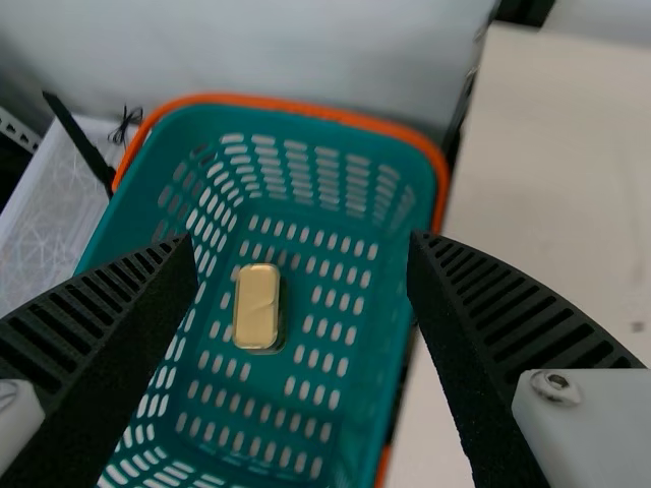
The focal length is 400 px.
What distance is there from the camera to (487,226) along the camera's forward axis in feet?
0.892

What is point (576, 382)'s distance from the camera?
0.067 m

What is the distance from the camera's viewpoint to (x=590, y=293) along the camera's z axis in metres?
0.255

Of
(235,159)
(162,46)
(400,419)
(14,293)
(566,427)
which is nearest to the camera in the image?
(566,427)

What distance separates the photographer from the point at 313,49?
0.442m

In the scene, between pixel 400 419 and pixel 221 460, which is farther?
pixel 221 460

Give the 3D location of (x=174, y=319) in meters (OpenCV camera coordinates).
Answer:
(-0.046, 0.025, 0.120)

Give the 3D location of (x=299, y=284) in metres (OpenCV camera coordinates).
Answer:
(-0.030, 0.054, 0.460)

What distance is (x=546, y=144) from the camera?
11.38 inches

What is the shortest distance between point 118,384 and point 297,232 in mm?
398

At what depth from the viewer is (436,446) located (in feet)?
0.759

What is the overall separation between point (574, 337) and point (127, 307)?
0.101 m

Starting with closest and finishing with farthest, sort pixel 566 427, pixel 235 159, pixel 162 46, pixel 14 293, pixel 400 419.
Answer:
pixel 566 427
pixel 400 419
pixel 235 159
pixel 162 46
pixel 14 293

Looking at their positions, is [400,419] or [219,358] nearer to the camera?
[400,419]

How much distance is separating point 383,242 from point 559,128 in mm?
216

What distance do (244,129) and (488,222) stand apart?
9.97 inches

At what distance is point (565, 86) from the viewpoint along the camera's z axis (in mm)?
304

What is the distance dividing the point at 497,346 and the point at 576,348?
1.5cm

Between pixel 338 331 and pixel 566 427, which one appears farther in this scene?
pixel 338 331

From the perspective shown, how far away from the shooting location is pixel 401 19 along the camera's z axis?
1.232ft

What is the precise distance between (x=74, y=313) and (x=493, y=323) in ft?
0.313

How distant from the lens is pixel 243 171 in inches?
17.95

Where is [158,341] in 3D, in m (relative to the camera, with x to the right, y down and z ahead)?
(-0.047, 0.029, 0.110)
